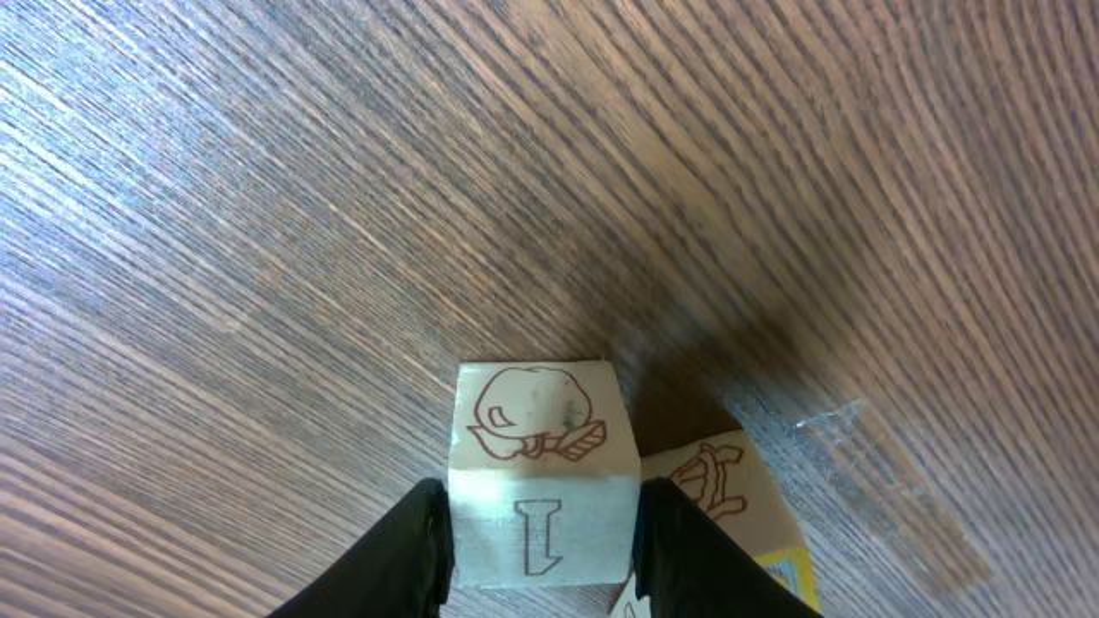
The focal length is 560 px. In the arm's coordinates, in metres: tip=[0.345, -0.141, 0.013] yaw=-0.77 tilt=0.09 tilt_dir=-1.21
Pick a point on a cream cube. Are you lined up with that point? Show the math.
Cream cube: at (533, 412)
Spot straight below the gripper: (546, 507)
Gap right in the picture: about -0.002 m
Gap up in the picture: about 0.012 m
Picture right, in the arm's axes = (cos(yaw), sin(yaw)) = (cos(-0.77), sin(-0.77)) = (0.718, -0.696)
Picture up, in the arm's axes = (-sin(yaw), cos(yaw)) = (0.696, 0.718)
Move = gap right * picture right + gap up * picture up = -0.002 * (0.718, -0.696) + 0.012 * (0.696, 0.718) = (0.007, 0.010) m
New position = tip + move = (0.345, -0.141) + (0.007, 0.010) = (0.352, -0.131) m
Length of the move = sqrt(0.007^2 + 0.010^2) = 0.012 m
Lined up (within 0.02 m)? 0.012 < 0.02, so yes
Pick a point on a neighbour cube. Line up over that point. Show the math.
Neighbour cube: at (730, 490)
Spot straight below the gripper: (546, 507)
Gap right in the picture: about 0.037 m
Gap up in the picture: about -0.009 m, after correcting for the viewing angle (in raw pixels, the point is above the landing spot)
Picture right, in the arm's axes = (cos(yaw), sin(yaw)) = (cos(-0.77), sin(-0.77)) = (0.718, -0.696)
Picture up, in the arm's axes = (-sin(yaw), cos(yaw)) = (0.696, 0.718)
Move = gap right * picture right + gap up * picture up = 0.037 * (0.718, -0.696) + (-0.009) * (0.696, 0.718) = (0.020, -0.032) m
New position = tip + move = (0.345, -0.141) + (0.020, -0.032) = (0.365, -0.173) m
Length of the move = sqrt(0.020^2 + (-0.032)^2) = 0.038 m
Lined up before the move (within 0.02 m)? 0.038 >= 0.02, so no
